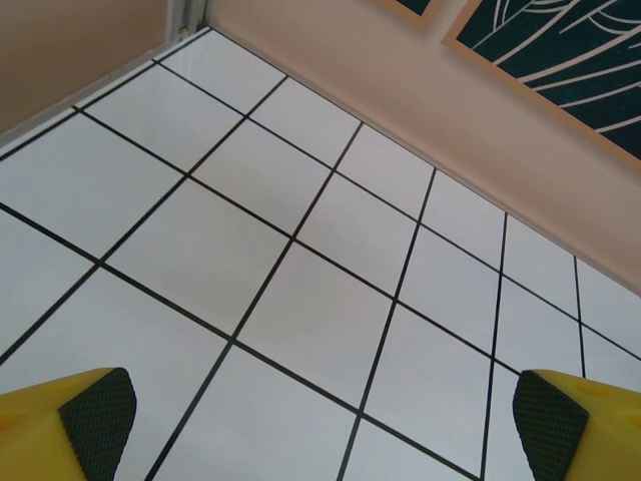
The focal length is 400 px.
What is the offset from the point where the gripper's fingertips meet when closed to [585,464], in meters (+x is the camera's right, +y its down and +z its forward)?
(0.047, 0.006, -0.023)

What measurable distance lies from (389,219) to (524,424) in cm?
30.1

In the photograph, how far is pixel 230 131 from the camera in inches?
14.50

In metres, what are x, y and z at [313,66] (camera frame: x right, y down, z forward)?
(-0.006, -0.208, 0.465)

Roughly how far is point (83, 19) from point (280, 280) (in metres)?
0.27

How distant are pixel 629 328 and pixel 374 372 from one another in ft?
1.11

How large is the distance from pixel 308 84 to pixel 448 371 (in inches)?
13.44

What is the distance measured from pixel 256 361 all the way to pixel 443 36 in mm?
359

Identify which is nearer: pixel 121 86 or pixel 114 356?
pixel 114 356

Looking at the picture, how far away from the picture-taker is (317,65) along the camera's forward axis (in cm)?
46.3

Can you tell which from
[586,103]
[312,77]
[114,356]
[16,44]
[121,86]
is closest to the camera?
[114,356]

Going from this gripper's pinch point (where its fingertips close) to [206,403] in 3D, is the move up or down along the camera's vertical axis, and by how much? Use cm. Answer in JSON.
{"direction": "down", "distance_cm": 6.2}

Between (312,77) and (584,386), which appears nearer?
(584,386)

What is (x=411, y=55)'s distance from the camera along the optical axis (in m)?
0.42

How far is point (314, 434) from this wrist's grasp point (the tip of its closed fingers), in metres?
0.18

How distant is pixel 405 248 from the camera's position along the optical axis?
1.217ft

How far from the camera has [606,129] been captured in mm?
400

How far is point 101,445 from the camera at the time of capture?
0.08 m

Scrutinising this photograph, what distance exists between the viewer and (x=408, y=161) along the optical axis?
1.468 feet

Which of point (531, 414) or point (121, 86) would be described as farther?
point (121, 86)

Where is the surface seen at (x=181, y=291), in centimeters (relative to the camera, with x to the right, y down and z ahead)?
(-9.3, 3.3, 26.8)

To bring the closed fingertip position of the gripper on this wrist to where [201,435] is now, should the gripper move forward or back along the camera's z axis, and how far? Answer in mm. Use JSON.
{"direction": "forward", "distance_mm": 133}

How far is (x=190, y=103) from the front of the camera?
0.37 m

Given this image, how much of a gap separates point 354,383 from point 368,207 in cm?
16.9

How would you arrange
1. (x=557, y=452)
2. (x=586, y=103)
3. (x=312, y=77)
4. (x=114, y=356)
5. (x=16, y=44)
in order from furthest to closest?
(x=312, y=77) > (x=586, y=103) > (x=16, y=44) > (x=114, y=356) > (x=557, y=452)

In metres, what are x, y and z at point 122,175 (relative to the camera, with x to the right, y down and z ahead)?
(-0.149, -0.051, 0.299)

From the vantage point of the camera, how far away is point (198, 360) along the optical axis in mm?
248
